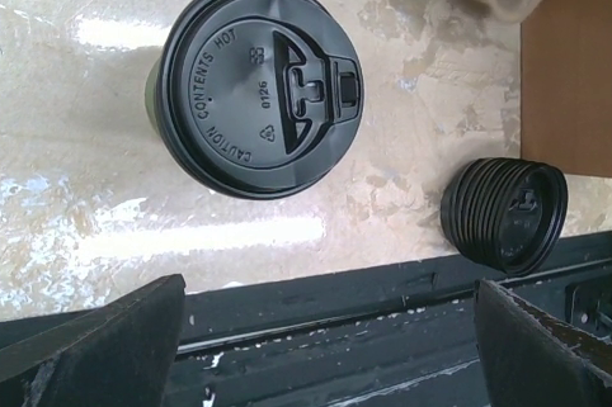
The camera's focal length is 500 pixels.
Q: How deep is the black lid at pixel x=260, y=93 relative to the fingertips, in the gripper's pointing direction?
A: Roughly 0.084 metres
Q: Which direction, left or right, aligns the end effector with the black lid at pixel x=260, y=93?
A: Left
